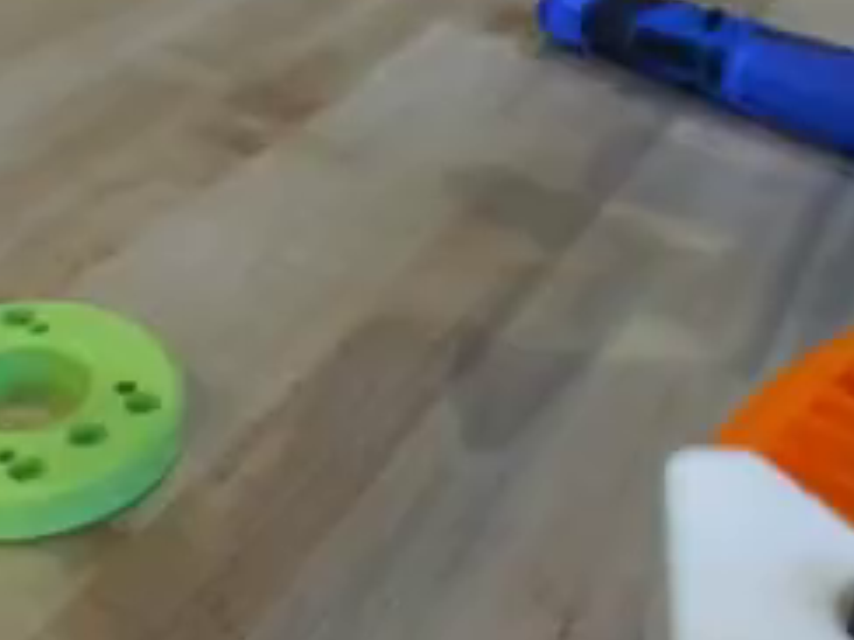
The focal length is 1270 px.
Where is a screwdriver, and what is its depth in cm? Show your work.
Location: (740, 61)
Edge pixels: (736, 113), (765, 27)
Size in pixels = sqrt((765 - 736)**2 + (113 - 27)**2) = 91 px
Real size ~ 4.2 cm
Depth = focal length * real size / size in pixels = 1270 * 4.2 / 91 = 58.6 cm
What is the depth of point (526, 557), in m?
0.376
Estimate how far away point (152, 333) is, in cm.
43.1
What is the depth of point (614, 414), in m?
0.434
